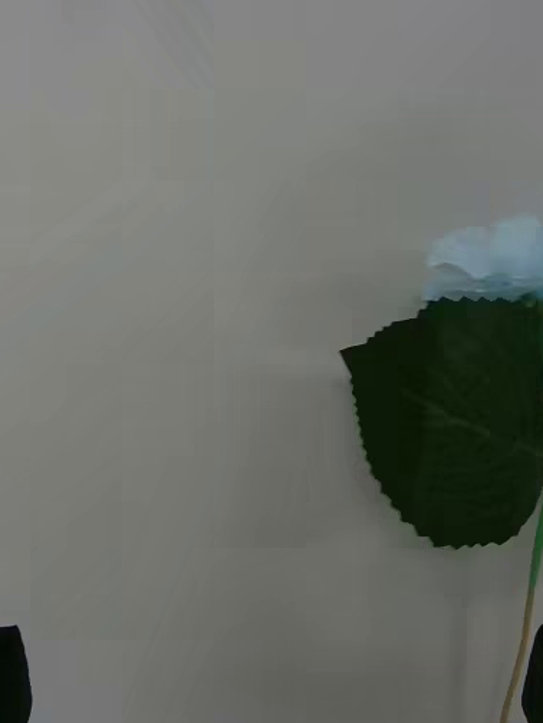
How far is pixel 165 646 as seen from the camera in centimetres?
25.5

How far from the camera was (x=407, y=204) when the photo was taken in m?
0.255

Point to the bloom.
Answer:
[526,263]

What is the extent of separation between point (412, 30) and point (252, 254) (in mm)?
124

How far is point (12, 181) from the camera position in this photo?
9.14 inches

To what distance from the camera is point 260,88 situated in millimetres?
243

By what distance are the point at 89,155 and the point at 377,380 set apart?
156 millimetres

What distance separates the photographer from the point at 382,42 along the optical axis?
0.815ft

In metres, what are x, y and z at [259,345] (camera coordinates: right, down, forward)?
(-0.005, -0.007, 0.251)

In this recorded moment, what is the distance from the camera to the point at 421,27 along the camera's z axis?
0.250 meters

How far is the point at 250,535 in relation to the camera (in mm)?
257

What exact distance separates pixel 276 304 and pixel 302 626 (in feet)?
0.496

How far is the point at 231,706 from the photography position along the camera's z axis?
261 millimetres

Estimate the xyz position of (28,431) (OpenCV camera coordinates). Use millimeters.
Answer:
(-103, 30, 240)

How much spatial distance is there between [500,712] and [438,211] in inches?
9.95
